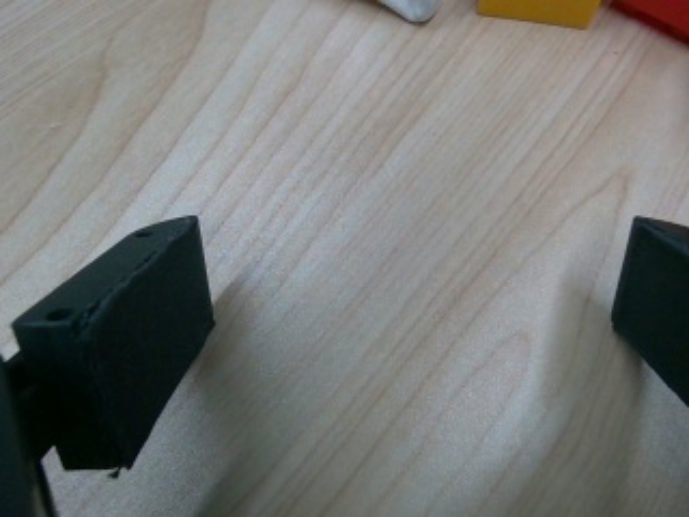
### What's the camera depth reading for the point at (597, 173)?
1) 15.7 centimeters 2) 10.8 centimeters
2)

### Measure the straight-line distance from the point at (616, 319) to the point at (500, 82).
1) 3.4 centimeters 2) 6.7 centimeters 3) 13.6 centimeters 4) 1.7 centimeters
2)

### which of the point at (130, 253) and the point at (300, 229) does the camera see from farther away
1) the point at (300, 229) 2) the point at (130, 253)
1)

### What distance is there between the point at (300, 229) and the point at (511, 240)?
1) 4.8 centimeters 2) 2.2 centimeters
1)

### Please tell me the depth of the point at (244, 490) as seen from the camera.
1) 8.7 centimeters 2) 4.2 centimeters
1)

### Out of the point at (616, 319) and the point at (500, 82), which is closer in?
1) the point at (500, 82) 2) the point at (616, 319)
2)

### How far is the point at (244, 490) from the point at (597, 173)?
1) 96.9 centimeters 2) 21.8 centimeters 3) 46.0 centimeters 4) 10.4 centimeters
4)

